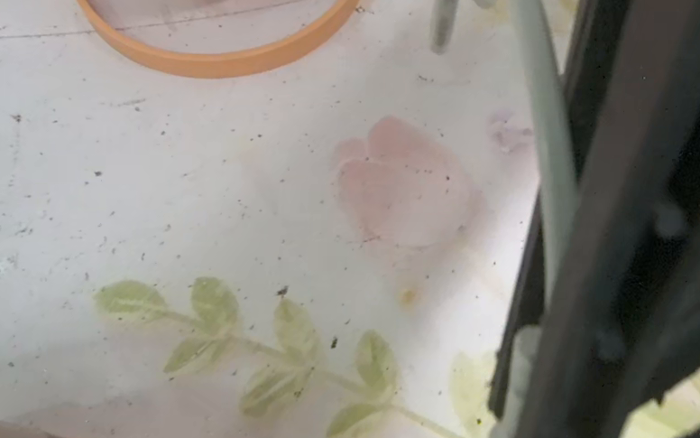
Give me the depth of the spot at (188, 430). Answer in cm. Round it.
~25 cm
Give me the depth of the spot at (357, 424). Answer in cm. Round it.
~24 cm
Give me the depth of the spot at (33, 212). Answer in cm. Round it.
~29 cm
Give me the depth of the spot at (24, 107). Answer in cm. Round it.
~31 cm
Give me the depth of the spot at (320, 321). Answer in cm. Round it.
~26 cm
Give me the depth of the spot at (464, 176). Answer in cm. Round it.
~28 cm
